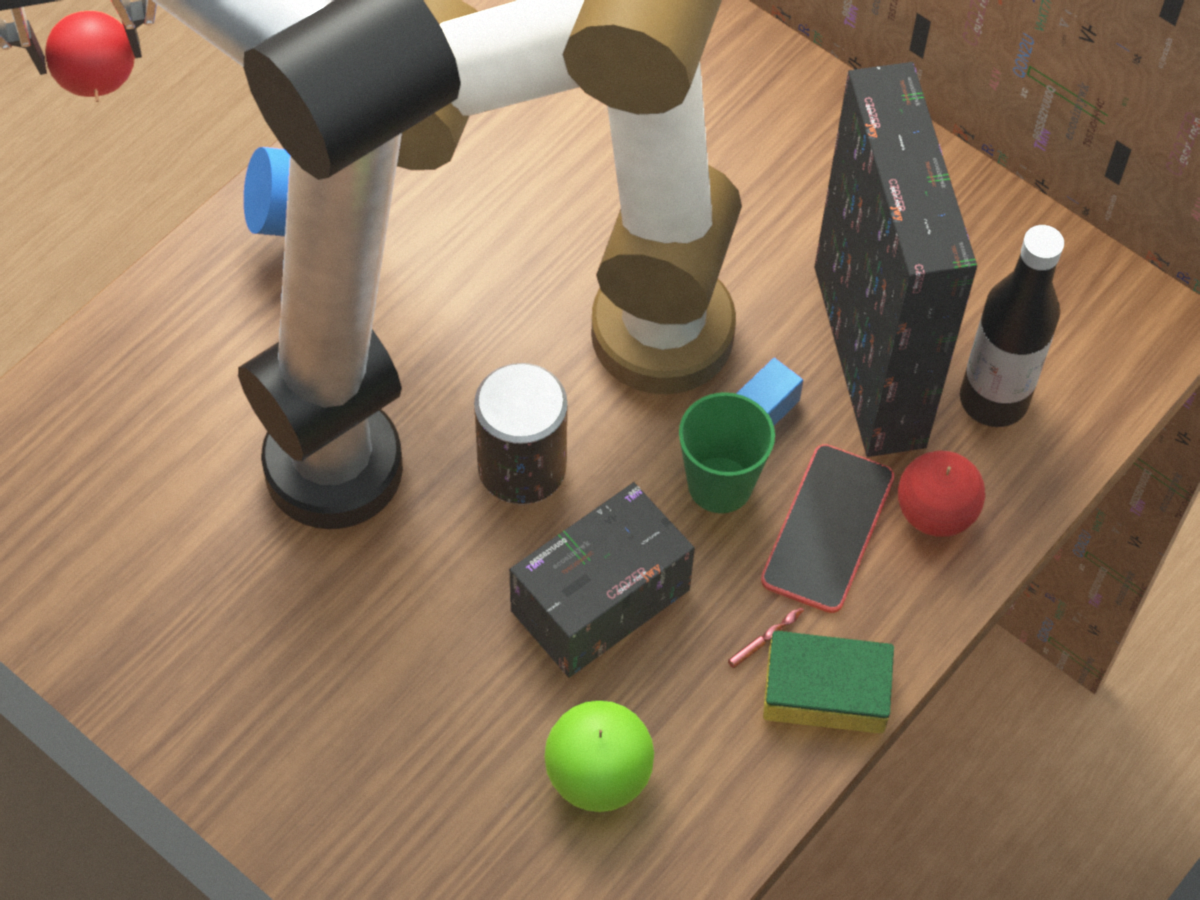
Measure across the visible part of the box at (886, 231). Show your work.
True size: about 27.8 cm
Edges: (846, 85), (936, 413)
Apparent size = sqrt((936 - 846)^2 + (413 - 85)^2) = 340 px
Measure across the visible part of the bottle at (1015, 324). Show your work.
True size: about 5.9 cm
Edges: (982, 314), (1052, 337)
Apparent size = sqrt((1052 - 982)^2 + (337 - 314)^2) = 74 px
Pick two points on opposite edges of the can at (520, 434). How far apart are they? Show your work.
True size: about 7.1 cm
Edges: (476, 434), (566, 434)
Apparent size = 566 - 476 = 90 px
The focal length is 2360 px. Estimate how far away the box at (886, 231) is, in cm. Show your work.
Depth = focal length * true size / apparent size = 2360 * 27.8 / 340 = 193.0 cm
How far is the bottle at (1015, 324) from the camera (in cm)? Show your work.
Depth = focal length * true size / apparent size = 2360 * 5.9 / 74 = 188.2 cm
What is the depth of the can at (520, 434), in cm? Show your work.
Depth = focal length * true size / apparent size = 2360 * 7.1 / 90 = 186.2 cm
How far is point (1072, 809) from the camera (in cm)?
279.3
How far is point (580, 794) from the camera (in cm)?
176.9
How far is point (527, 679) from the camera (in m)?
1.87
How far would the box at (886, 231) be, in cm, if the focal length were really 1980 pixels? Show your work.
Depth = focal length * true size / apparent size = 1980 * 27.8 / 340 = 161.9 cm
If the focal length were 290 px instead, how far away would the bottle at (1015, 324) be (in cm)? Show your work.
Depth = focal length * true size / apparent size = 290 * 5.9 / 74 = 23.1 cm
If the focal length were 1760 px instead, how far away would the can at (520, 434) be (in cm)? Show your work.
Depth = focal length * true size / apparent size = 1760 * 7.1 / 90 = 138.8 cm
